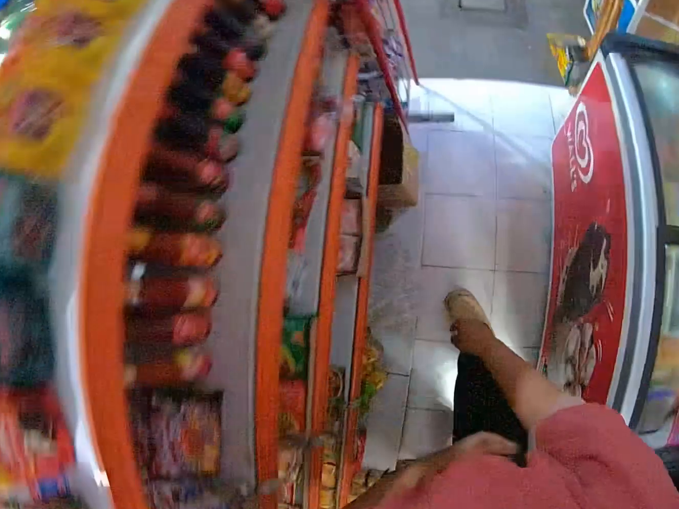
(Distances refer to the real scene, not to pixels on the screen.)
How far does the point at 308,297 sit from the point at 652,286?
65.4 centimetres

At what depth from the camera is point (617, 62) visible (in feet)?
1.29

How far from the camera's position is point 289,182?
0.44 m

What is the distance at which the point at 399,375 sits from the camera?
1135 millimetres

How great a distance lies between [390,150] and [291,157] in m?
0.56

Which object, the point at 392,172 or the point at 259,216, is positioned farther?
the point at 392,172

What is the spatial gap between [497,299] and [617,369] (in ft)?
2.42

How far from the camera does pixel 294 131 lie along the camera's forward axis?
0.44 metres

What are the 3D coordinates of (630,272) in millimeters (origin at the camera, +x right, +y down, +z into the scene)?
(561, 35, 413)

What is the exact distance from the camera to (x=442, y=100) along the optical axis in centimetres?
126.7

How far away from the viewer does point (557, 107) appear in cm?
110.9

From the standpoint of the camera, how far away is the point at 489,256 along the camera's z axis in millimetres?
1158

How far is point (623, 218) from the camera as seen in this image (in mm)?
454

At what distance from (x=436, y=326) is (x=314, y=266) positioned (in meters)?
0.79

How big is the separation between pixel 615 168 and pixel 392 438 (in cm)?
124.1

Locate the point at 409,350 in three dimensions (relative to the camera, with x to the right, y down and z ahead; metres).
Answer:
(0.264, 0.368, 1.149)

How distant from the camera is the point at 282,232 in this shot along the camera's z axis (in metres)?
0.43

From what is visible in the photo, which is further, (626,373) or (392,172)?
(392,172)

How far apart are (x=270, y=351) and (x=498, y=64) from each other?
6.276 ft

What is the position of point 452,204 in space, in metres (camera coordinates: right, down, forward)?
(0.465, -0.206, 1.231)
